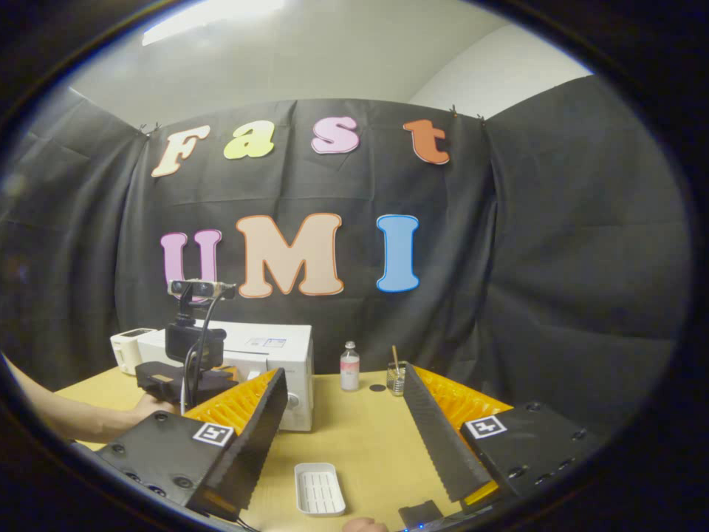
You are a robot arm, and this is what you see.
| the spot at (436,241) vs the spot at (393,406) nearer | spot at (393,406) |
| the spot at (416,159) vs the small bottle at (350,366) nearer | small bottle at (350,366) |
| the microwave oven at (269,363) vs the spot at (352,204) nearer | microwave oven at (269,363) |
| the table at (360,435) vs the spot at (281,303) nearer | table at (360,435) |
